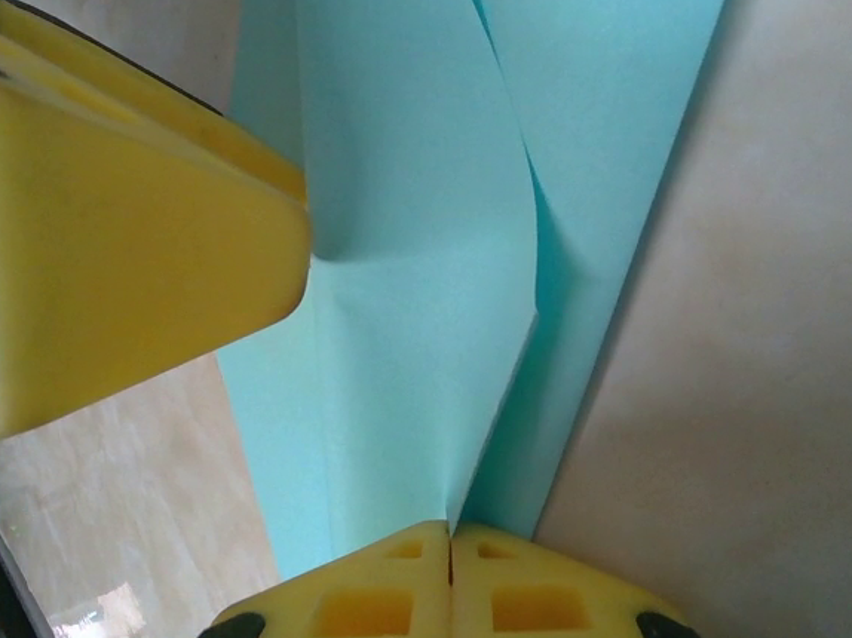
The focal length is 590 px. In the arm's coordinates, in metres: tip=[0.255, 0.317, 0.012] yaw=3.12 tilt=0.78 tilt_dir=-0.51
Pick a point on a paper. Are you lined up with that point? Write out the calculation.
Paper: pixel (398, 266)
Spot straight below the gripper: (458, 545)
Error right in the picture ≈ -0.008 m
Error up in the picture ≈ 0.046 m
Picture right, in the arm's axes = (cos(yaw), sin(yaw)) = (cos(3.12), sin(3.12)) = (-1.000, 0.022)
Picture up, in the arm's axes = (-sin(yaw), cos(yaw)) = (-0.022, -1.000)
Move = error right * picture right + error up * picture up = -0.008 * (-1.000, 0.022) + 0.046 * (-0.022, -1.000) = (0.007, -0.046) m
New position = tip + move = (0.255, 0.317) + (0.007, -0.046) = (0.262, 0.271) m
Length of the move = sqrt(0.007^2 + (-0.046)^2) = 0.047 m
Lined up (within 0.02 m)? 0.047 >= 0.02, so no
